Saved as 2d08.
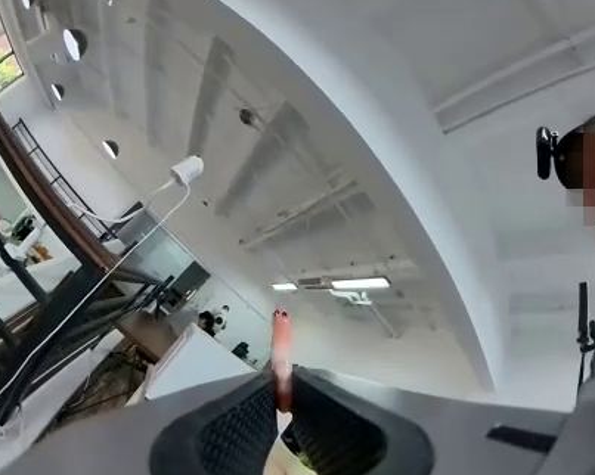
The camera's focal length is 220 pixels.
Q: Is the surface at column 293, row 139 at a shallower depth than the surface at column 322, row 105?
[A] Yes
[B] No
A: [B] No
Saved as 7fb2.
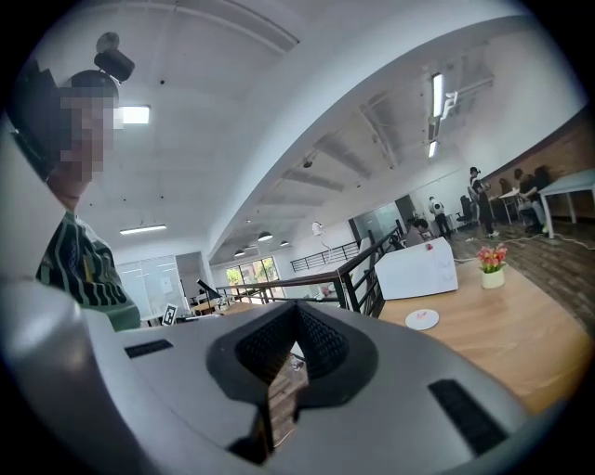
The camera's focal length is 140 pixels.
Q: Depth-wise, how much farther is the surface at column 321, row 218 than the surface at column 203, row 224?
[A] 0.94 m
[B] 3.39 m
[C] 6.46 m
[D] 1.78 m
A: [B] 3.39 m
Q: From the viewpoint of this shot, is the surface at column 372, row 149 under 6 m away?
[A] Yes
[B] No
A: [A] Yes
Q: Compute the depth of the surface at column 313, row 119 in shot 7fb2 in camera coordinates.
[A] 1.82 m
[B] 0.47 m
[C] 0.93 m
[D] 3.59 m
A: [C] 0.93 m
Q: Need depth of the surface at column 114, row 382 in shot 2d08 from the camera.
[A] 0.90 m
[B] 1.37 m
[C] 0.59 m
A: [B] 1.37 m
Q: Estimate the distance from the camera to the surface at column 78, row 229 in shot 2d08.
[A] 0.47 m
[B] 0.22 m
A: [A] 0.47 m
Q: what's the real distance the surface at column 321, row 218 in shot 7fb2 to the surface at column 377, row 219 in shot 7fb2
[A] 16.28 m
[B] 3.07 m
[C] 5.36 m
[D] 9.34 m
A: [B] 3.07 m
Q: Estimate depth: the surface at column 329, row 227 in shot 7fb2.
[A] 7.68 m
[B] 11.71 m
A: [A] 7.68 m
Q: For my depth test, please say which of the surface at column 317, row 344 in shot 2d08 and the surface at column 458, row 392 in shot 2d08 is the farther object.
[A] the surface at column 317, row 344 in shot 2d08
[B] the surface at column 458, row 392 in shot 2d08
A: [A] the surface at column 317, row 344 in shot 2d08
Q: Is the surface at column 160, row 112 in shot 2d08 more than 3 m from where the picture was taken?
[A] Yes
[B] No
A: [A] Yes
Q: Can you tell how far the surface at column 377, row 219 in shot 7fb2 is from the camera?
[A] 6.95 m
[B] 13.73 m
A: [A] 6.95 m
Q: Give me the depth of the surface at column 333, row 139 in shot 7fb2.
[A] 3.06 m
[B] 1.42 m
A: [A] 3.06 m
